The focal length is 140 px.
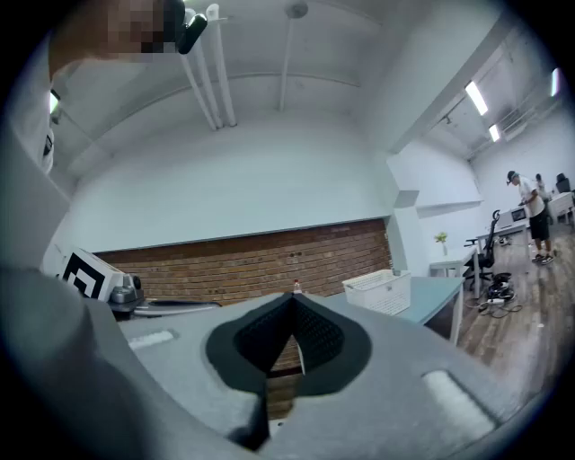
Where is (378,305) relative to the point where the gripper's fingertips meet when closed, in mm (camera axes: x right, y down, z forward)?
(453, 353, 455)

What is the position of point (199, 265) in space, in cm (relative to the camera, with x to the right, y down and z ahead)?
(-85.0, 36.5, 109.4)

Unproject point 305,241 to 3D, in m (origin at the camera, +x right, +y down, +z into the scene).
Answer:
(0.143, 0.142, 1.270)

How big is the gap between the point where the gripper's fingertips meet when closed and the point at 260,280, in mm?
1145

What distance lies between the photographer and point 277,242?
1.237m

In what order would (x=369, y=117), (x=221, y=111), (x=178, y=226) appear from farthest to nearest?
(x=369, y=117), (x=221, y=111), (x=178, y=226)

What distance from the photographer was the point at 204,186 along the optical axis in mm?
1139

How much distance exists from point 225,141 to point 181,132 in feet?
2.476

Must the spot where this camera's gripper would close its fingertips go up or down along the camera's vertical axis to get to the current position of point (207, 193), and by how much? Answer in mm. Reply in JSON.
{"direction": "up", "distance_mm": 354}

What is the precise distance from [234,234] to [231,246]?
17.2 centimetres

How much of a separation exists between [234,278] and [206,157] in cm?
126.7

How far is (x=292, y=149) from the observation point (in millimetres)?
1352

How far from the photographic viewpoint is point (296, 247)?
4.084ft

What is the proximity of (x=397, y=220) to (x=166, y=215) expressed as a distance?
92.00 inches

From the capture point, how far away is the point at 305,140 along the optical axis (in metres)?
1.410

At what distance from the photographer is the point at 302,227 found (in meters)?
1.182

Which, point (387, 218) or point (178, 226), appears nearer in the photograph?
point (178, 226)

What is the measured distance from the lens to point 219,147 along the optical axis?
4.149 ft

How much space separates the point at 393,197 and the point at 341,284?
106.1cm

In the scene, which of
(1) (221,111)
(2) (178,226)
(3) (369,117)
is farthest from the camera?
(3) (369,117)

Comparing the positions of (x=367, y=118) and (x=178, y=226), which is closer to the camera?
(x=178, y=226)

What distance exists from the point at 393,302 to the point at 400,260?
3.005 feet

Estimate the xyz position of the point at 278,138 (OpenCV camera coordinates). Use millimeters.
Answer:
(-133, -984, 1373)

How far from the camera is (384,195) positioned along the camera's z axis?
1.342 metres

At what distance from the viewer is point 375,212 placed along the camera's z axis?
129.0 centimetres

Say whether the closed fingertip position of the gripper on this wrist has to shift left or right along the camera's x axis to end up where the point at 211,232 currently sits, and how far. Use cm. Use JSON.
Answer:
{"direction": "left", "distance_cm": 66.1}

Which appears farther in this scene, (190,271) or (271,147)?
(271,147)
